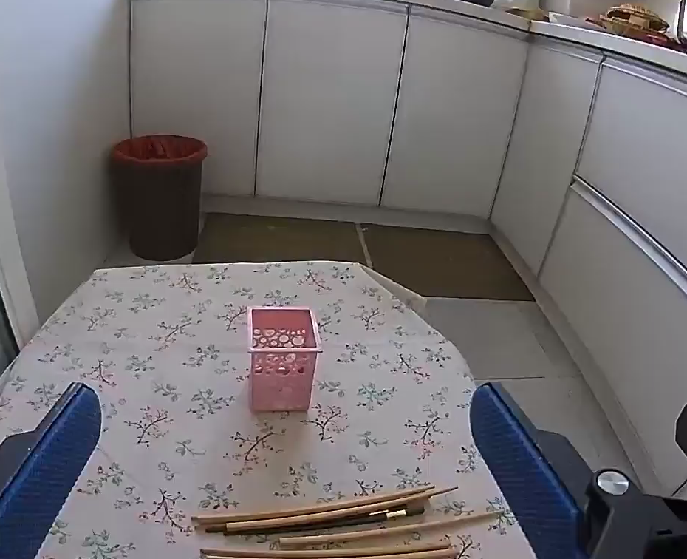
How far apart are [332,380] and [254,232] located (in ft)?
2.970

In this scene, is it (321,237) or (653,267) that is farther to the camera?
(321,237)

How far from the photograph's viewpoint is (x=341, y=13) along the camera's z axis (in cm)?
112.6

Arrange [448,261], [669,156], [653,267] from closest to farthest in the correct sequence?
[669,156]
[653,267]
[448,261]

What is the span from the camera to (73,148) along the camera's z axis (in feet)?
2.868

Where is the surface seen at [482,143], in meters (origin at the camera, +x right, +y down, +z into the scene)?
(0.457, -0.431, 1.389)

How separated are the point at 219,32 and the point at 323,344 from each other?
971 millimetres

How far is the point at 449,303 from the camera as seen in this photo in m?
1.232

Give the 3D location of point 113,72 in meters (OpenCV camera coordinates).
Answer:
(-0.607, -0.560, 1.023)

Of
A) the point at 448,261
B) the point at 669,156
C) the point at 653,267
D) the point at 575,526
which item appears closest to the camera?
the point at 575,526

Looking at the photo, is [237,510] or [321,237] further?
[321,237]

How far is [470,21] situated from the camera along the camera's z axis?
3.818 ft

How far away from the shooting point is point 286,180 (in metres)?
1.404

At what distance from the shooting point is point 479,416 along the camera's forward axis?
0.372 ft

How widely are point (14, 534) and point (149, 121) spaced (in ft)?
4.557

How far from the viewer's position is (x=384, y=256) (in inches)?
54.59

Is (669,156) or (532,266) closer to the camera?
(669,156)

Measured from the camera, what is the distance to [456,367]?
0.628 meters

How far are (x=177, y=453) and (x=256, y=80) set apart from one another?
108.5 cm

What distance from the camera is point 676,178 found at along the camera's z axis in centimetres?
70.0

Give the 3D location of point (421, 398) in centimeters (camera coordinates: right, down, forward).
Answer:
(10.2, 15.2, 56.8)

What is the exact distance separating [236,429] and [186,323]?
0.197 m

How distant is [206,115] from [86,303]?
82.8 cm
